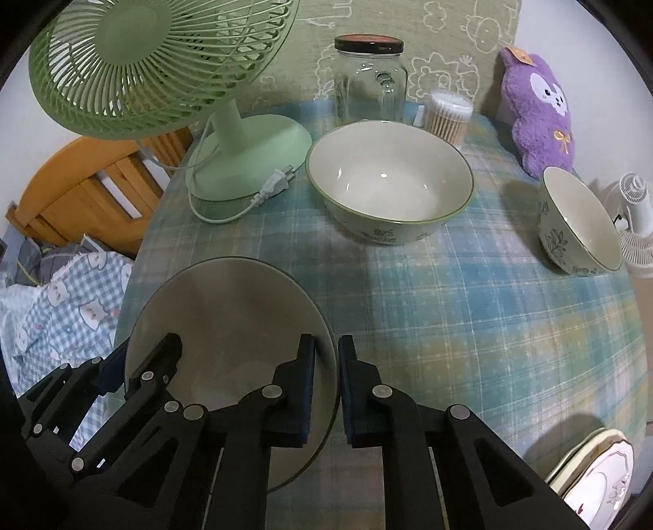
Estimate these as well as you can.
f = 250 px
[request] Camera-to-green desk fan at pixel (249, 155) range?
[reply] About 10.1 inches.
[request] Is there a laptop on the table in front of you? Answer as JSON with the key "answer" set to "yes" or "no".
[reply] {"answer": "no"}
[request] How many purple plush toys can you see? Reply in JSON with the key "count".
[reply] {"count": 1}
[request] Which is the far one, the surface at (229, 320) or the surface at (260, 155)?
[reply] The surface at (260, 155).
[request] camera to the spot at pixel (229, 318) longer than camera to the surface at (306, 269)? Reply YES or NO.
[reply] NO.
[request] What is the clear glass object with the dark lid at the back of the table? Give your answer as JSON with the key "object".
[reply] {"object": "jar"}
[request] Which of the surface at (121, 194) and the surface at (152, 99) is at the front, depth-wise?
[reply] The surface at (152, 99).
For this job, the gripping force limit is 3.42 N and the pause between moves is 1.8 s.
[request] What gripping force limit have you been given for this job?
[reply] The gripping force limit is 3.42 N.
